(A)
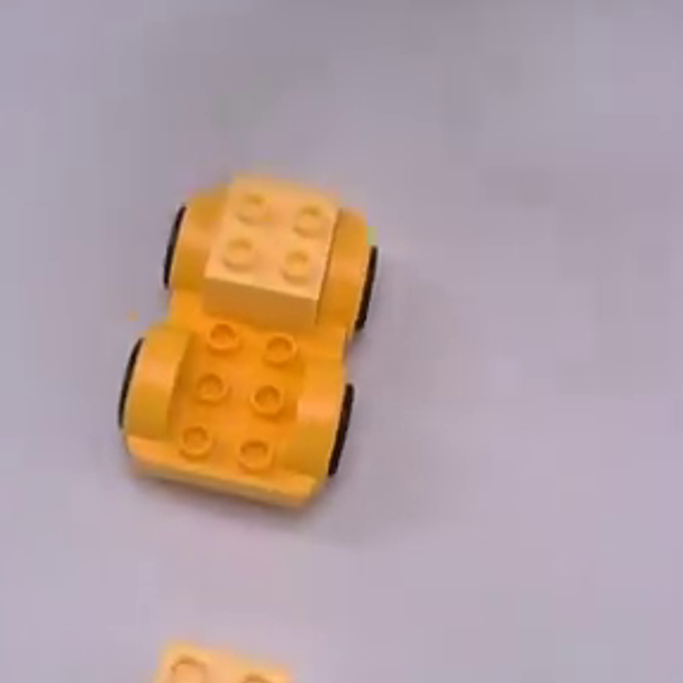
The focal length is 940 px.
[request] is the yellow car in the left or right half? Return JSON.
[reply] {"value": "left"}
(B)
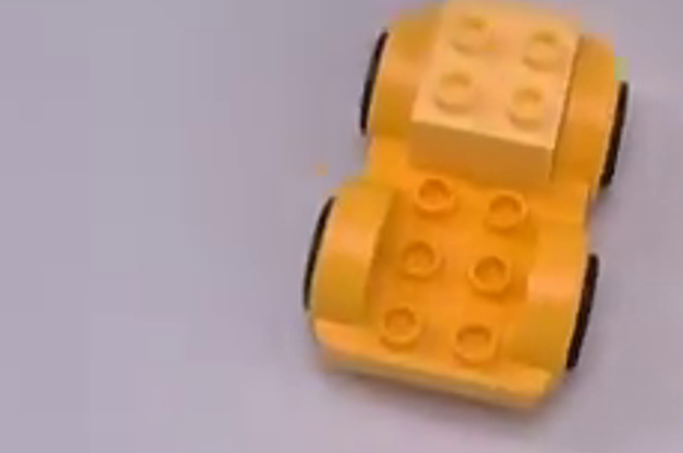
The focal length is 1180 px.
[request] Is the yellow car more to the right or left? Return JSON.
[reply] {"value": "right"}
